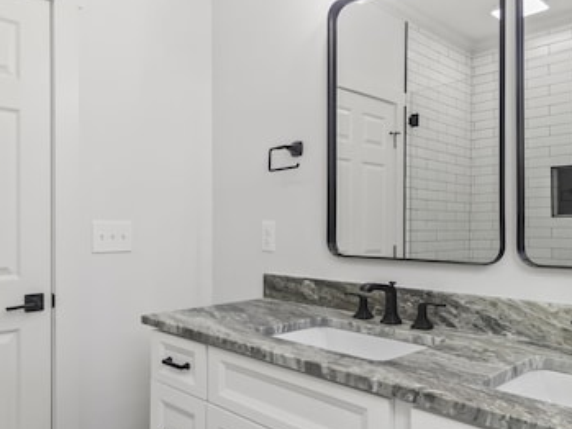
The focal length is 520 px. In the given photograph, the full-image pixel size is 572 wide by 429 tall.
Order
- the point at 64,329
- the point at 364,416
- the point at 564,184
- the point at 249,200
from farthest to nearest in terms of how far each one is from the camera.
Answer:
the point at 249,200 → the point at 64,329 → the point at 564,184 → the point at 364,416

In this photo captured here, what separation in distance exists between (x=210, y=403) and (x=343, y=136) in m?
1.01

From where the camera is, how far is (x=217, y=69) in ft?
7.87

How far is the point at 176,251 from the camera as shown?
2.28 meters

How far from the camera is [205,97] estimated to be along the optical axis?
2.41 metres

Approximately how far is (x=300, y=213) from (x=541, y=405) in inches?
48.1

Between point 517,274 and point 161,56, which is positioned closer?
point 517,274

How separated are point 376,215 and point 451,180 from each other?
0.29m

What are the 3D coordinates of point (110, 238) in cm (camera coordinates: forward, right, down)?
(204, -70, 10)

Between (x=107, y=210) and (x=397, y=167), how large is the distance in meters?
1.13

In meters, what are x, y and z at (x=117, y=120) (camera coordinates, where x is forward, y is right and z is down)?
(2.07, -0.68, -0.38)

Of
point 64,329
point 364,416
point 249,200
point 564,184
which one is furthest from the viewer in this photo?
point 249,200

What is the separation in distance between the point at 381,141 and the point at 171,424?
1.16 meters

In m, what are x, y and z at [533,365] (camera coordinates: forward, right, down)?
(1.22, 0.57, 0.35)

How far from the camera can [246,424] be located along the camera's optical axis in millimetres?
1346

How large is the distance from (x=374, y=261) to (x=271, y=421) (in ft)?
2.32

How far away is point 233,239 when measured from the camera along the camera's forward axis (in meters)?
2.30

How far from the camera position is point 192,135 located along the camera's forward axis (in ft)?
7.70

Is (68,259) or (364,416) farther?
(68,259)

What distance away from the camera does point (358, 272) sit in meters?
1.84

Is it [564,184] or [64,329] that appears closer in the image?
[564,184]

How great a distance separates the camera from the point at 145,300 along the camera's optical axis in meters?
2.16

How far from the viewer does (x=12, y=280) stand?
70.1 inches
